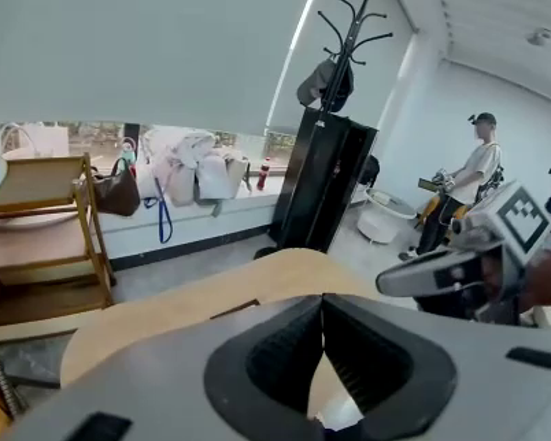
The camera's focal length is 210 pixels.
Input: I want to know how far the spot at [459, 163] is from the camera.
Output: 88.3 in
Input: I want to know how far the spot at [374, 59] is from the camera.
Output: 58.8 in
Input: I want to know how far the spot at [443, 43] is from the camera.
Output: 63.6 in
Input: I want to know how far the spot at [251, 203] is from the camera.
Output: 56.0 in
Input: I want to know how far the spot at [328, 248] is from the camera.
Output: 53.4 in
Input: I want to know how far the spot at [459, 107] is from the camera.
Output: 79.6 in
